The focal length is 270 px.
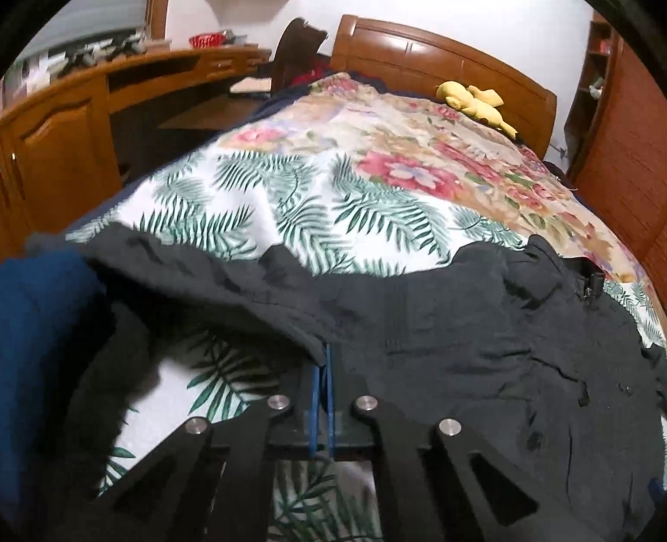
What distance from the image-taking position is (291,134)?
0.527 metres

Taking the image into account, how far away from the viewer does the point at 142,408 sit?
0.353 ft

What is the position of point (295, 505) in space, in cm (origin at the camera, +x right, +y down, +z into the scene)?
(-1.9, 12.2, 9.7)

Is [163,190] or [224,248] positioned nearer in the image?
[224,248]

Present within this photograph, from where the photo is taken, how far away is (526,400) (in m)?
0.132

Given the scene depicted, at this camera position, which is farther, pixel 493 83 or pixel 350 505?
pixel 493 83

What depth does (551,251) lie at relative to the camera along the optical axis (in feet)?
1.028

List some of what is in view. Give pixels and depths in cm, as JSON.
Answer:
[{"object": "fern-print sheet", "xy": [286, 201], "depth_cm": 28.5}]

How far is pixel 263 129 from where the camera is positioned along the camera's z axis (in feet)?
1.773

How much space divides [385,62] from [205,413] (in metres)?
1.714

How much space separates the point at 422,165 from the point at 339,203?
0.305m

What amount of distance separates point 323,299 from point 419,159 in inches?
19.19

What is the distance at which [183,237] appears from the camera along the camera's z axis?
239mm

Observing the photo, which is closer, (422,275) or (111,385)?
(111,385)

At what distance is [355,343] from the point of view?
0.544ft

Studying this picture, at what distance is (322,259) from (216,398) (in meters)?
0.148

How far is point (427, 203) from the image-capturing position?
1.194 ft

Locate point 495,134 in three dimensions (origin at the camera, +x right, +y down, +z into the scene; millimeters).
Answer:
(834, -706, 1052)
